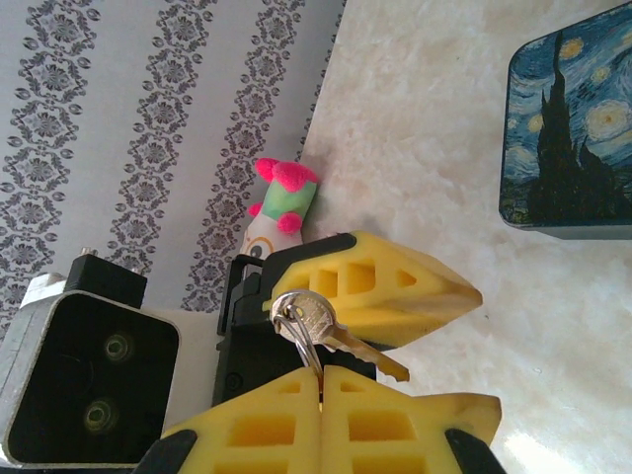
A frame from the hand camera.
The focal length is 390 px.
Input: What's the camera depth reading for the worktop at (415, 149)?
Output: around 43.3 cm
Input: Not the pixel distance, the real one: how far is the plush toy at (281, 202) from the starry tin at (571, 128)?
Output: around 36.7 cm
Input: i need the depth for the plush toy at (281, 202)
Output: around 53.9 cm
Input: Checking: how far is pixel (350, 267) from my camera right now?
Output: around 11.9 cm
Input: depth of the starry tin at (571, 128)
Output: around 23.3 cm
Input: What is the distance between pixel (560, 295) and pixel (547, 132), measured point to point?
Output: around 12.7 cm
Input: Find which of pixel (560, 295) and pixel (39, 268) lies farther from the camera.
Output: pixel (39, 268)
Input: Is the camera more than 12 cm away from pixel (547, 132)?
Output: yes
